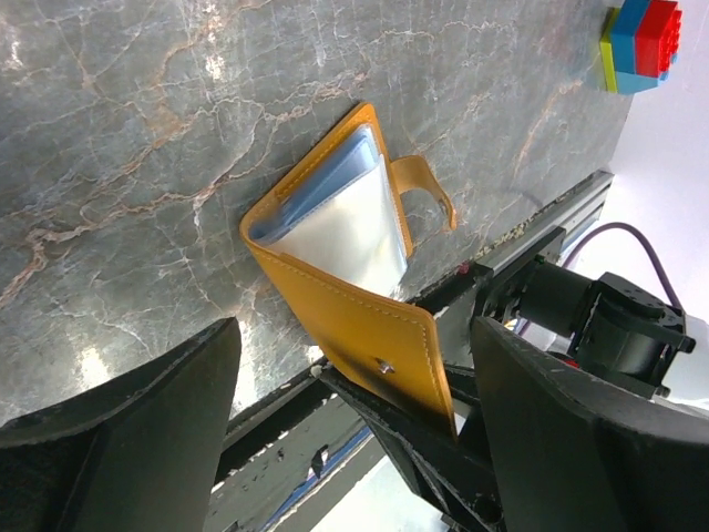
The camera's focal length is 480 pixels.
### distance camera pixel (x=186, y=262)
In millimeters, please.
165

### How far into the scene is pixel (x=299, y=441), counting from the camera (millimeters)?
273

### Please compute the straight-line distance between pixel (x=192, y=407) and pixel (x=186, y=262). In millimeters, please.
71

